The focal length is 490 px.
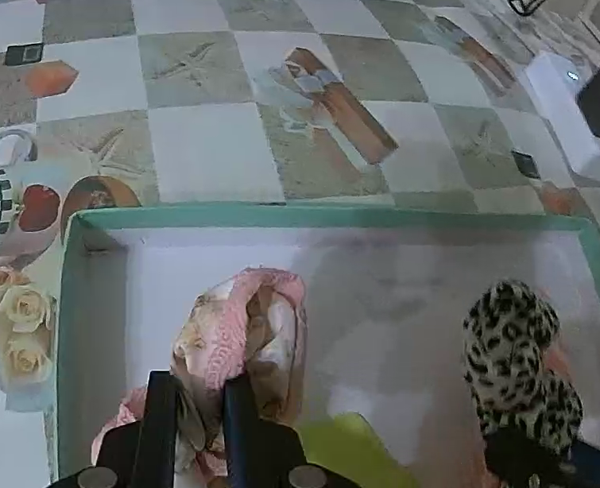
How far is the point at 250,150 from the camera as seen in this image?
25.6 centimetres

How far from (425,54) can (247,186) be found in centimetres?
20.2

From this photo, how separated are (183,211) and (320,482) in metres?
0.142

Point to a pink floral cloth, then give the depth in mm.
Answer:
(258, 342), 140 mm

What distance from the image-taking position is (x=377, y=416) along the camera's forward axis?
0.670ft

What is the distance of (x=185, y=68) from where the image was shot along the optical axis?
0.274 metres

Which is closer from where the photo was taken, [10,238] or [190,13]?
[10,238]

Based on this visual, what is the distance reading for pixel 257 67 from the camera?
28.9cm

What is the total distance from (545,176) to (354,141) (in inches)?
6.25

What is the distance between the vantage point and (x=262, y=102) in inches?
10.84

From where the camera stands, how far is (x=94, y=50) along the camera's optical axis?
265 millimetres

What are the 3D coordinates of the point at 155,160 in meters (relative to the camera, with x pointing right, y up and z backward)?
(-0.072, 0.043, -0.237)

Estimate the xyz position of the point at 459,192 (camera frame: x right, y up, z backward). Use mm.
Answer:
(99, 31, -287)

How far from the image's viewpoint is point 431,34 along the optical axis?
14.60 inches

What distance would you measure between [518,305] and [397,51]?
23.1 centimetres

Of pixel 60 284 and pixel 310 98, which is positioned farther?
pixel 310 98

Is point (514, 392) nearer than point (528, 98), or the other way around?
point (514, 392)

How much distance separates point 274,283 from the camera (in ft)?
0.494
